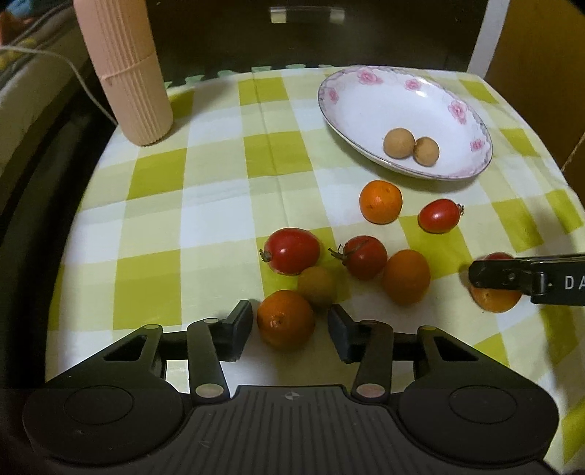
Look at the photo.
Q1. Give an estimate of the distance between point [174, 90] and point [254, 365]. [millimeters] Reply in plain English.
A1. The distance separating point [174, 90] and point [254, 365] is roughly 337 mm.

Q2. Who is nearer to the camera, point [433, 306] or point [144, 386]? Reply in plain English.
A2. Of point [144, 386] and point [433, 306], the one nearer the lens is point [144, 386].

Q3. How far back from the lens is point [429, 56]? [millimeters] Reply in plain English.
A3. Relative to the camera, point [429, 56] sits at a depth of 300 mm.

Q4. Order point [174, 90] and point [441, 394] by distance to the camera: which is closest? Reply in plain English.
A4. When point [174, 90] and point [441, 394] are compared by distance to the camera, the closer is point [441, 394].

Q5. please estimate depth for point [256, 45]
[millimeters] Reply in plain English.
A5. The camera sees point [256, 45] at a depth of 283 mm.

